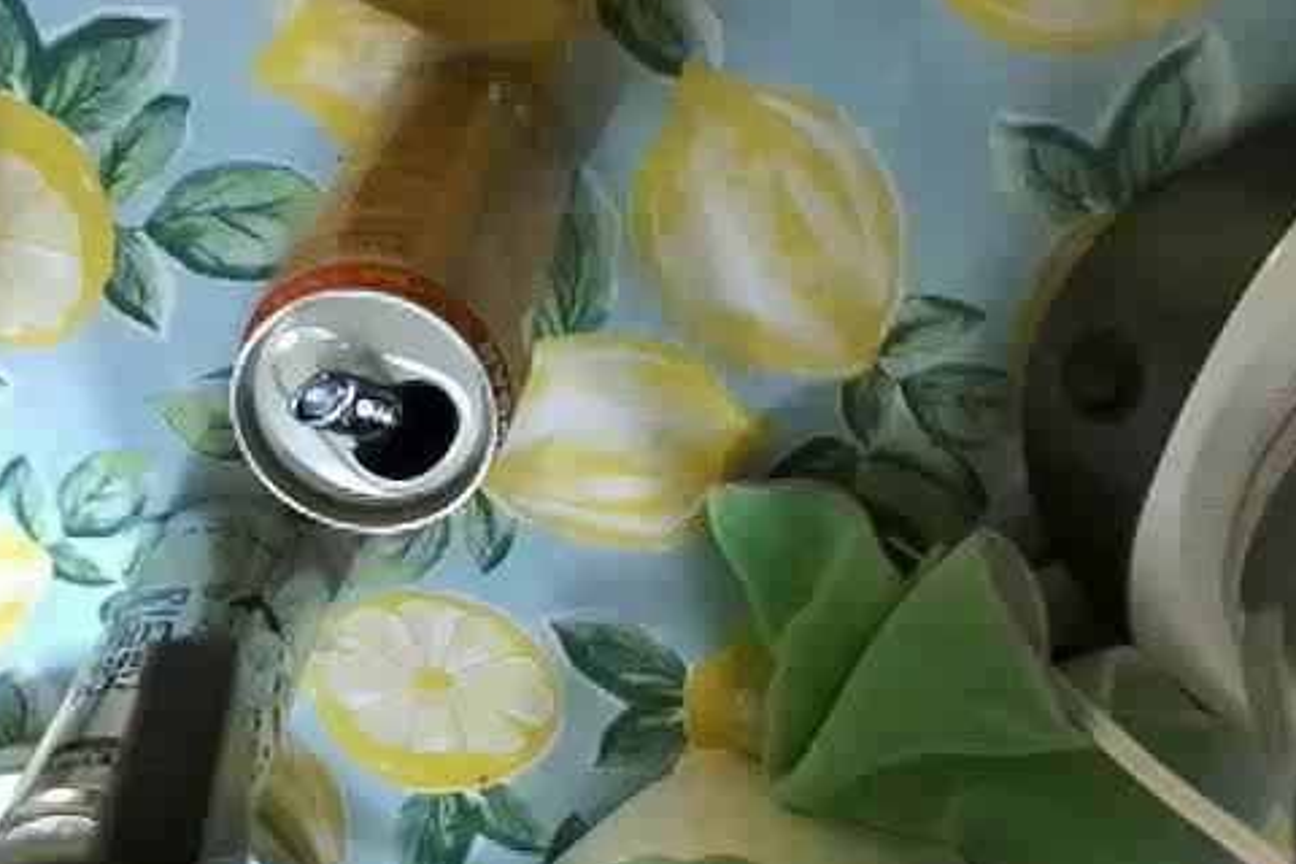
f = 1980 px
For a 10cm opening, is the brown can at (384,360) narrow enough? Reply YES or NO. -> YES
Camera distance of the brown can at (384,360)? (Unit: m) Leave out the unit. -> 0.388
